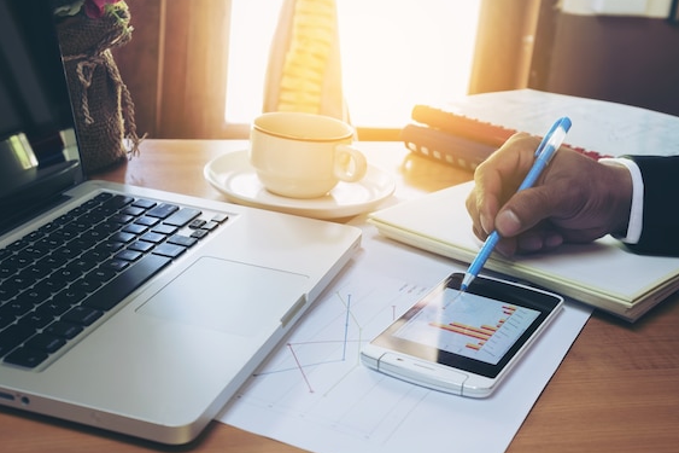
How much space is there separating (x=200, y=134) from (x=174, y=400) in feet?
3.77

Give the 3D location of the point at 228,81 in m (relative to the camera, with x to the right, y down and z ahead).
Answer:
(-0.24, -0.32, 1.59)

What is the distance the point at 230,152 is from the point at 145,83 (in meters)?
0.58

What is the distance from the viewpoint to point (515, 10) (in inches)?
67.3

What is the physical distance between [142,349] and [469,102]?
789 millimetres

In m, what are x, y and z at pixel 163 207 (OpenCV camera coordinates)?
(-0.18, -0.02, 0.75)

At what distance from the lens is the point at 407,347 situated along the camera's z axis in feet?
1.80

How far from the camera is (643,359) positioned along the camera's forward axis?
592 mm

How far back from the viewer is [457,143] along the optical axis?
3.42 feet

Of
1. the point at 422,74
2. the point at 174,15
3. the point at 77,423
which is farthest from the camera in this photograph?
the point at 422,74

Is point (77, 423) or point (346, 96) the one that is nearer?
point (77, 423)

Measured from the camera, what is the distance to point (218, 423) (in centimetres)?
47

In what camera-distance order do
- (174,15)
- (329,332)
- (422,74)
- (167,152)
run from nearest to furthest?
(329,332), (167,152), (174,15), (422,74)

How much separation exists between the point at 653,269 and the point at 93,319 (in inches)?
20.2

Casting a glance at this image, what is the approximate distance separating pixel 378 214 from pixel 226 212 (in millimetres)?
163

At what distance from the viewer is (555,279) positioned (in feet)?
2.21

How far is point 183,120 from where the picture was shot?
60.0 inches

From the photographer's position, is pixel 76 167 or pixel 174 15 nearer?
pixel 76 167

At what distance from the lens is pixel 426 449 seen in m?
0.45

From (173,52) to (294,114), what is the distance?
2.19 feet

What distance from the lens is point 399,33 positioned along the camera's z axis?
5.64 feet

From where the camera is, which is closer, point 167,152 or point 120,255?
point 120,255

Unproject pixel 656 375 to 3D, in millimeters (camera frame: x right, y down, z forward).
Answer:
(253, 118, 571)
